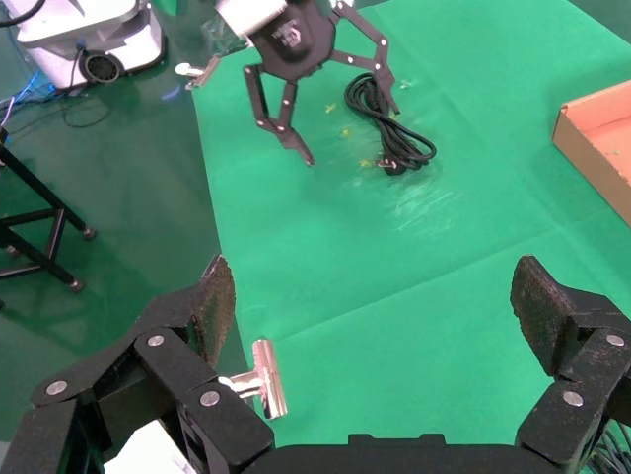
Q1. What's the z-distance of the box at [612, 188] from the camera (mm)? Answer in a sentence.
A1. Along the camera's viewing axis, the box at [612, 188] is 412 mm out.

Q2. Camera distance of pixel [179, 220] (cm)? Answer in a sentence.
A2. The camera sees pixel [179, 220] at a depth of 155.3 cm.

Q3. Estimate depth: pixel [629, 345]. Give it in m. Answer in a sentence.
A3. Pixel [629, 345] sits 0.091 m from the camera.

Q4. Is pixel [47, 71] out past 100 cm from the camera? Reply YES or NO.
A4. YES

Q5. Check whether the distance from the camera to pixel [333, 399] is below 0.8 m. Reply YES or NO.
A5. YES

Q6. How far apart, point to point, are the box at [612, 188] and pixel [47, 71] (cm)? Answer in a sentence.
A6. In the real scene, the box at [612, 188] and pixel [47, 71] are separated by 241.1 cm, point to point.

